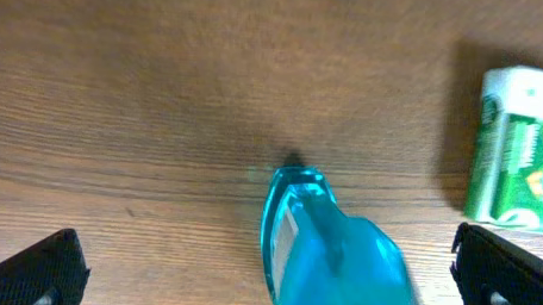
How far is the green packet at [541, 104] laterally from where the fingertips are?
Should be 14.3 cm right.
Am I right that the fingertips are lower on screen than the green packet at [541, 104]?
Yes.
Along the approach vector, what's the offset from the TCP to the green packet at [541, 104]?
11.5 cm ahead.
